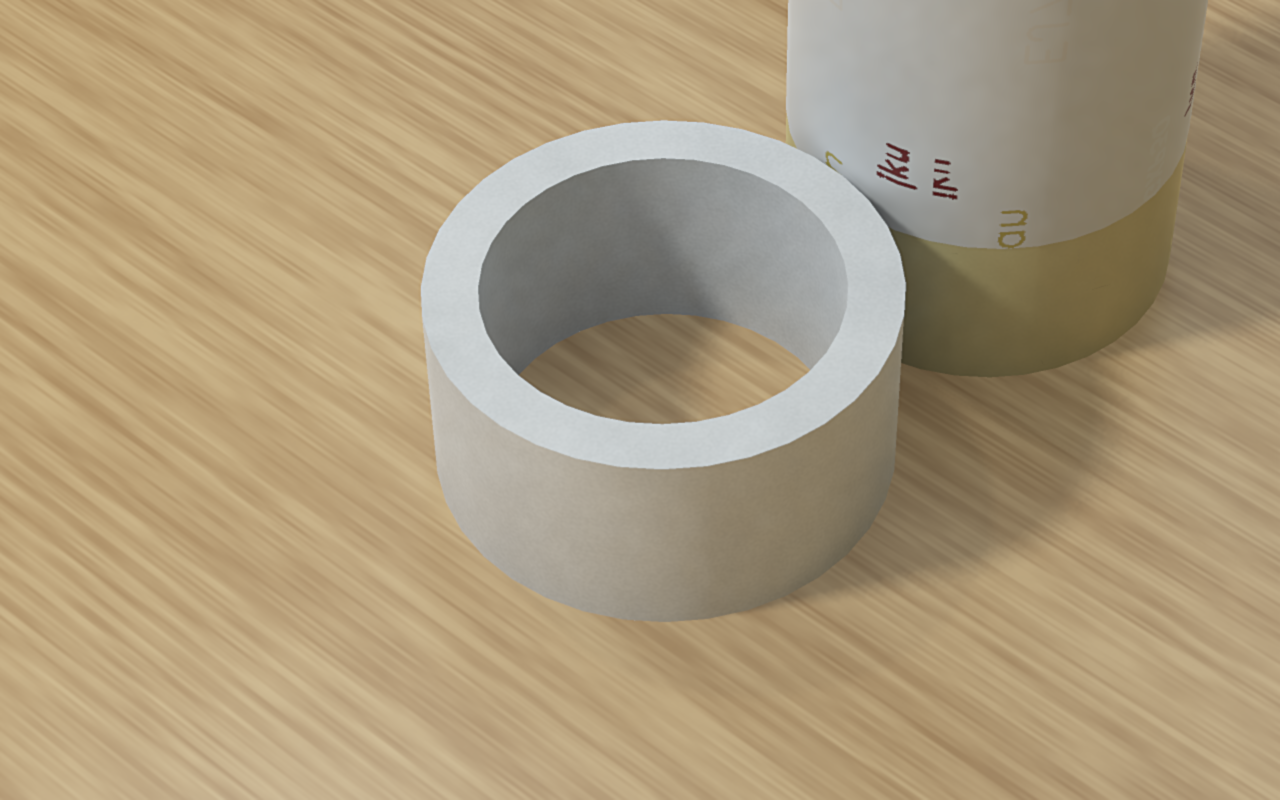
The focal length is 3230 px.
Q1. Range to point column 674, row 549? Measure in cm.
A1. approximately 65 cm

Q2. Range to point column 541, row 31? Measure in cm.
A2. approximately 79 cm

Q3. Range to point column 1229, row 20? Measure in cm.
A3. approximately 79 cm

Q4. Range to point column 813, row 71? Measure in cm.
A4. approximately 68 cm

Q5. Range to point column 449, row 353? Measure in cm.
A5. approximately 65 cm

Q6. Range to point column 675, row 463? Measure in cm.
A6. approximately 63 cm

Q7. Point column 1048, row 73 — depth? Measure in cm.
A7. approximately 64 cm

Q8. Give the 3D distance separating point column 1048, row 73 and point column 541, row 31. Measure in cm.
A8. approximately 18 cm

